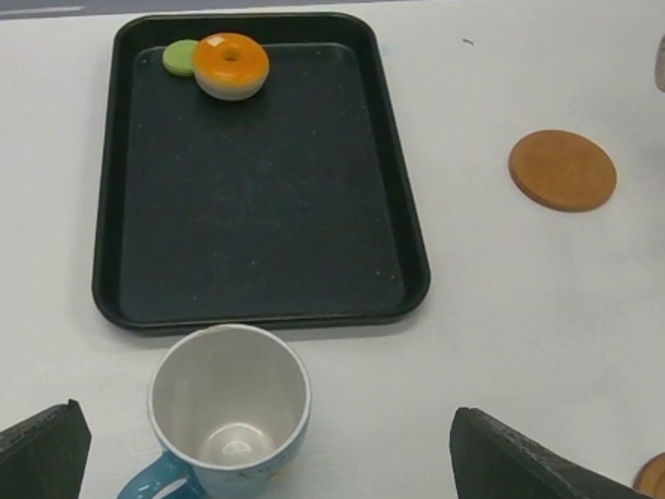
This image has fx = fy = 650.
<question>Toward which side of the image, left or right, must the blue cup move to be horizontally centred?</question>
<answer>right</answer>
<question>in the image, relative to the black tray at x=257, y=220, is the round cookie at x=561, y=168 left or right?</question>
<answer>right</answer>
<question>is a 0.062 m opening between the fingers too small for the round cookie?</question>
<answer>yes</answer>
